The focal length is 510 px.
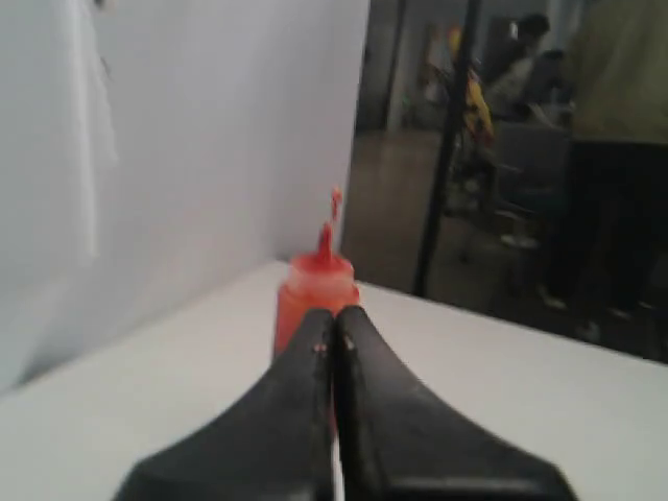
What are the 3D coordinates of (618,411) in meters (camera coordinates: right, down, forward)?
(0.299, 0.193, 0.542)

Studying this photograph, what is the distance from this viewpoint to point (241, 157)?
27.37 inches

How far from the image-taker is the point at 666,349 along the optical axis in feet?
7.51

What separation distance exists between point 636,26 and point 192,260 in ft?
6.89

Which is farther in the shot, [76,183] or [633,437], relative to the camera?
[633,437]

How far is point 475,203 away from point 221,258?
11.979 ft

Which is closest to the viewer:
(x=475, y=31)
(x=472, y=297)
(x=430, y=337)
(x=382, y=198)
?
(x=430, y=337)

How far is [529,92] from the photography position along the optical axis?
10.710 ft

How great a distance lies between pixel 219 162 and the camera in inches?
26.12

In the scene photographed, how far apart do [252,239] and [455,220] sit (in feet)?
10.91

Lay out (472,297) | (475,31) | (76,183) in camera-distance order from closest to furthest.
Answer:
(76,183) → (475,31) → (472,297)

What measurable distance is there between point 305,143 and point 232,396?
43.1cm

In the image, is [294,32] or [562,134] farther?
[562,134]

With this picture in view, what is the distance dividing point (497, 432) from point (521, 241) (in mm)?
3080

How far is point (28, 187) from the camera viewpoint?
33.7 centimetres

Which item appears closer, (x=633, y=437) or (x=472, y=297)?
(x=633, y=437)

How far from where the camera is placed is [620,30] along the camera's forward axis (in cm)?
207.3

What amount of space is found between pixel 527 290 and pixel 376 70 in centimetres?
296.8

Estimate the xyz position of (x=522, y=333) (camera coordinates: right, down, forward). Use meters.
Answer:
(0.255, 0.143, 0.694)

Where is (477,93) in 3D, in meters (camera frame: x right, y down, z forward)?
(0.380, -0.350, 1.351)

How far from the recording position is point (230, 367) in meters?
0.56

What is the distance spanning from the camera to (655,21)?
1983 mm

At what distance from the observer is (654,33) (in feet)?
6.55
